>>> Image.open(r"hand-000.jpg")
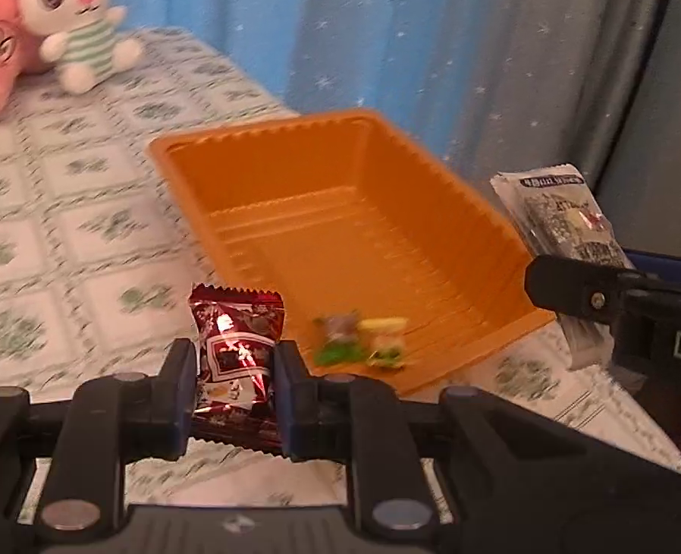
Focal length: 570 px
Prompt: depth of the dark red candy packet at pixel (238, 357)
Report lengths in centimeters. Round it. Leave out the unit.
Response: 14

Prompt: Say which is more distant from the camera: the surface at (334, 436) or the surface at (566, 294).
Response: surface at (566, 294)

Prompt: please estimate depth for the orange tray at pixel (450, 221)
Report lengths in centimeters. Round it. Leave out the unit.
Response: 43

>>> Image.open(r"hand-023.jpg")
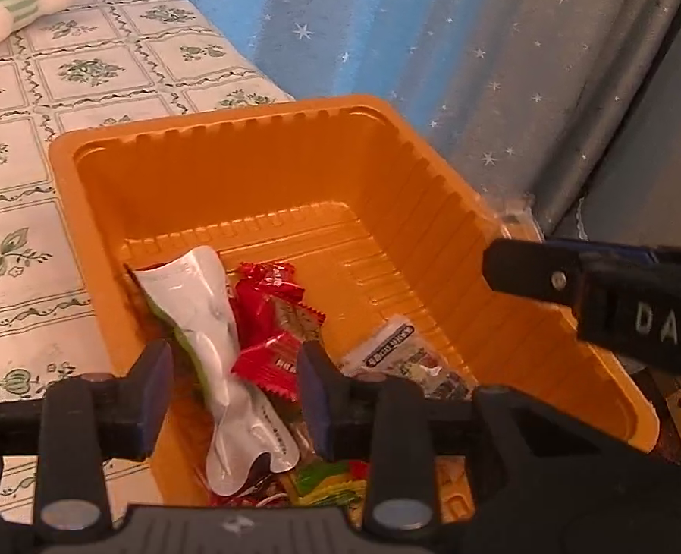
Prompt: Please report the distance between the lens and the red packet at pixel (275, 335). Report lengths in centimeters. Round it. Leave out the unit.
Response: 26

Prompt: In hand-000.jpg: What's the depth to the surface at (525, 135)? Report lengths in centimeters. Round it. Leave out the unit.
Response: 117

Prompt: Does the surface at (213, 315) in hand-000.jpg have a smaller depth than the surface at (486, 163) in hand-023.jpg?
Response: Yes

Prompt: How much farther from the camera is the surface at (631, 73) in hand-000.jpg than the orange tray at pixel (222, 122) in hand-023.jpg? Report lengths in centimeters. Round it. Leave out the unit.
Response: 79

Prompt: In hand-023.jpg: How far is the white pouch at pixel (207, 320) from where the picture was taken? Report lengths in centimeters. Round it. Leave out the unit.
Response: 24

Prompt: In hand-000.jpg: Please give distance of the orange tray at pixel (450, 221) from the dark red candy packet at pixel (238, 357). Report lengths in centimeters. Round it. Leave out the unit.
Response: 32

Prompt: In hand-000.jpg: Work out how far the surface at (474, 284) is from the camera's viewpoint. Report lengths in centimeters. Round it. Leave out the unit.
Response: 42

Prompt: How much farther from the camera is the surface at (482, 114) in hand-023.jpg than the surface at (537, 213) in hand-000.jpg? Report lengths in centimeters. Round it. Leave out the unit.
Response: 86

